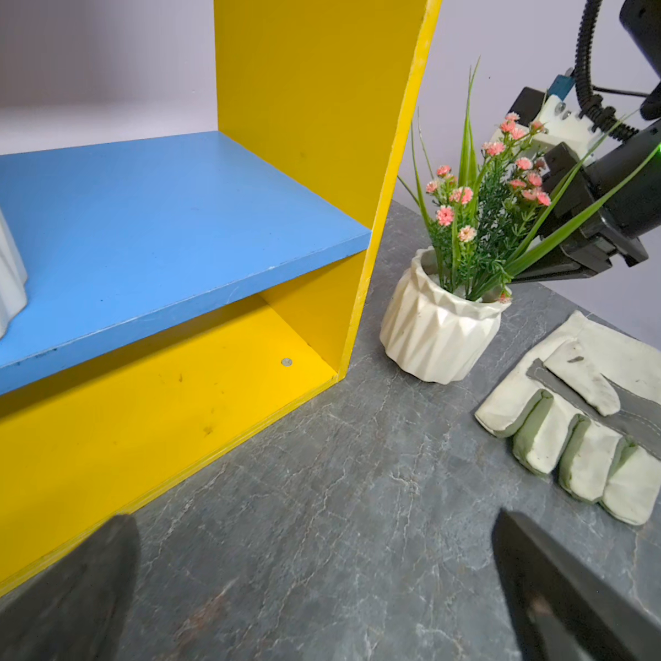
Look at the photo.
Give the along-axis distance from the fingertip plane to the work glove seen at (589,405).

21.8 cm along the approach axis.

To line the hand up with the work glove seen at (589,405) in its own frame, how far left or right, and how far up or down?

Go 26.4 cm right and 13.3 cm down.

